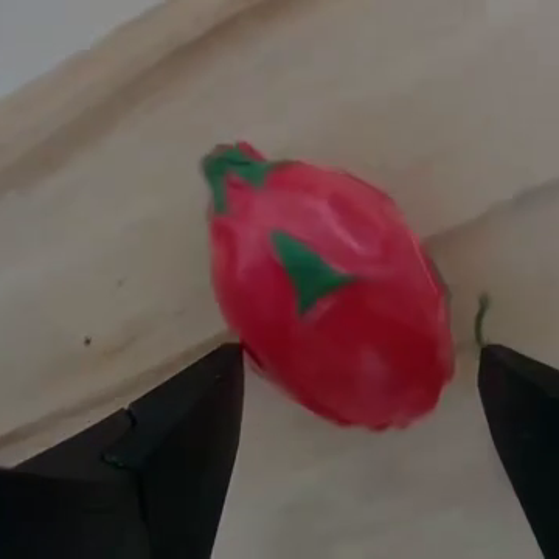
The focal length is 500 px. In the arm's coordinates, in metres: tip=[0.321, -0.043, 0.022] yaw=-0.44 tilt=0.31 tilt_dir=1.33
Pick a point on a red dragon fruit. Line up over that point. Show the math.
Red dragon fruit: pixel (333, 305)
Where the gripper would land: (363, 372)
Gap right in the image: about -0.006 m
Gap up in the image: about 0.016 m
Image right, in the arm's axes = (cos(yaw), sin(yaw)) = (cos(-0.44), sin(-0.44)) = (0.905, -0.426)
Image up, in the arm's axes = (-sin(yaw), cos(yaw)) = (0.426, 0.905)
Move = gap right * image right + gap up * image up = -0.006 * (0.905, -0.426) + 0.016 * (0.426, 0.905) = (0.001, 0.017) m
Target = tip + move = (0.321, -0.043) + (0.001, 0.017) = (0.322, -0.026) m
Length of the move = sqrt(0.001^2 + 0.017^2) = 0.017 m
Lined up before moving (within 0.02 m)? 0.017 < 0.02, so yes
